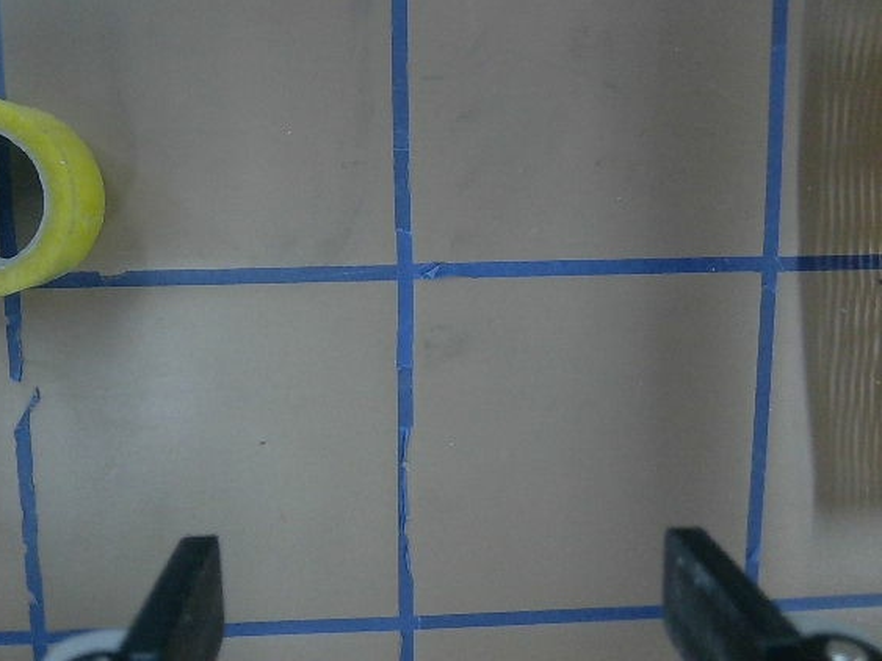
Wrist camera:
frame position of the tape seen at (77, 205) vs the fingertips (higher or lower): higher
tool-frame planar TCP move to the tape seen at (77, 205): 18.3 cm left, then 7.7 cm up
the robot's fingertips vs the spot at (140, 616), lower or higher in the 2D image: higher
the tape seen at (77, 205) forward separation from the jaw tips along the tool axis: 24.7 cm
